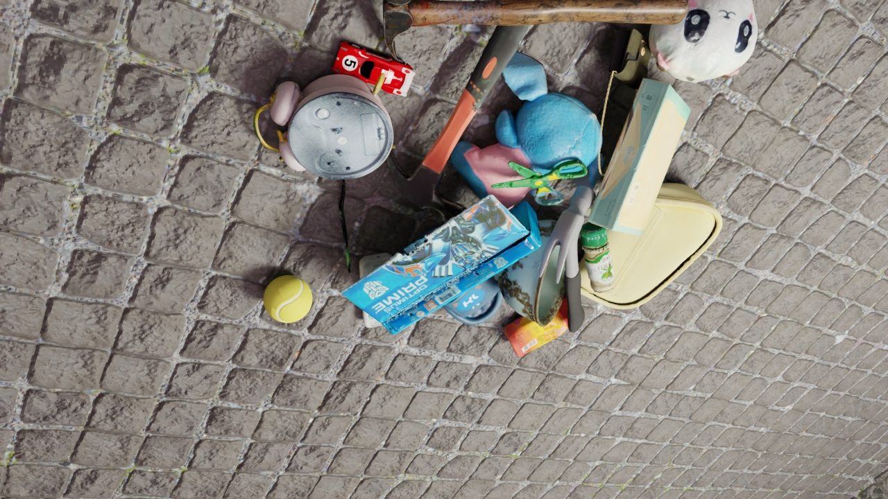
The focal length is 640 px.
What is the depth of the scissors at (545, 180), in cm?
81.2
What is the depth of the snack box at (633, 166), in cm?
86.0
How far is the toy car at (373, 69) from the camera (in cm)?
73.4
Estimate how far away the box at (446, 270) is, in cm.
83.1
